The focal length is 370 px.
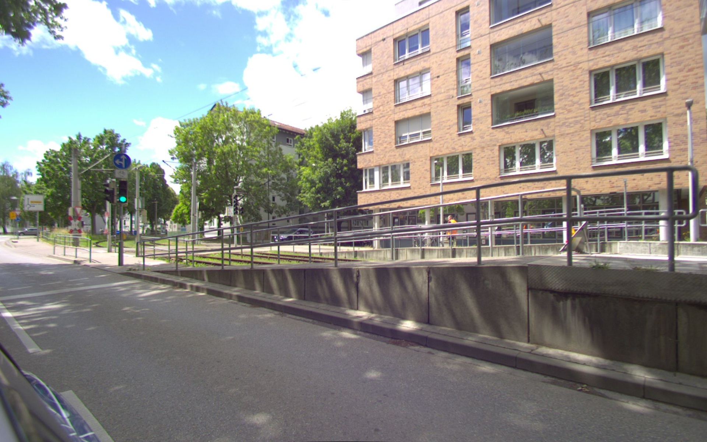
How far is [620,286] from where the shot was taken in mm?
3369

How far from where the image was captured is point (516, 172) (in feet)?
64.9

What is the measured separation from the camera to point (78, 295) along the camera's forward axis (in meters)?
8.19

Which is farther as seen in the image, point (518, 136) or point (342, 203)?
point (342, 203)

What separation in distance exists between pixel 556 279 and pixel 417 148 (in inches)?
813

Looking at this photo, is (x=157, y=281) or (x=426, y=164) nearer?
(x=157, y=281)

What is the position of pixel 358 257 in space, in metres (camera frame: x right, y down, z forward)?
(0.50, 1.74, 17.48)

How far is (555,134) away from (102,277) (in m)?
20.0

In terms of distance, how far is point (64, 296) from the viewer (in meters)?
8.22

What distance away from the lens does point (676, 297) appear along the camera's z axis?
3099 millimetres

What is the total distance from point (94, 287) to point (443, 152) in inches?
738

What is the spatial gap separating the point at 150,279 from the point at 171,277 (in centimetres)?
67

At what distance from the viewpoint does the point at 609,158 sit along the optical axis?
17010mm

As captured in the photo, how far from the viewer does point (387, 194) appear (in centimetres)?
2510

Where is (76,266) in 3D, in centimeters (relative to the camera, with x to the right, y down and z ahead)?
(-1074, 177, 1452)

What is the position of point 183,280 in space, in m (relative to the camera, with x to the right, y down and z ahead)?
(-4.03, 1.45, 9.01)

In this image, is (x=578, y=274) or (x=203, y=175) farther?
(x=203, y=175)

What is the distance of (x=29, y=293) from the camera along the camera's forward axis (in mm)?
8698

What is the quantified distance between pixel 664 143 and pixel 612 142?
1.83 m

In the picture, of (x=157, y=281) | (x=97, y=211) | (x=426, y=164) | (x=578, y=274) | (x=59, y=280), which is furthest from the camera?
(x=97, y=211)

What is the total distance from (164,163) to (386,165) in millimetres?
19282

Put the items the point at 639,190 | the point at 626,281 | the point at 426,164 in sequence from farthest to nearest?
the point at 426,164 > the point at 639,190 > the point at 626,281

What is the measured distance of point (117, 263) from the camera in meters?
15.0
